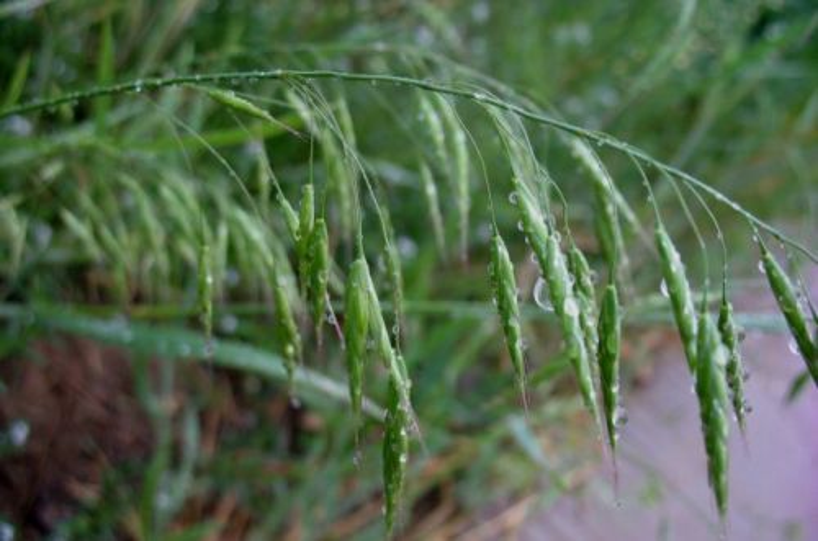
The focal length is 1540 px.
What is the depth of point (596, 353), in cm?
16.9
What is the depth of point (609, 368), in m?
0.17
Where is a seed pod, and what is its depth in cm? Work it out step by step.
Pixel: (714, 406)
Edge pixels: (702, 306), (722, 517)
Size in pixels = √((722 − 702)² + (517 − 306)²) = 212 px
Actual size ≈ 2.2 cm
Distance from the camera = focal length × actual size / size in pixels = 1540 × 2.2 / 212 = 16.0 cm
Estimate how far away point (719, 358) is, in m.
0.16
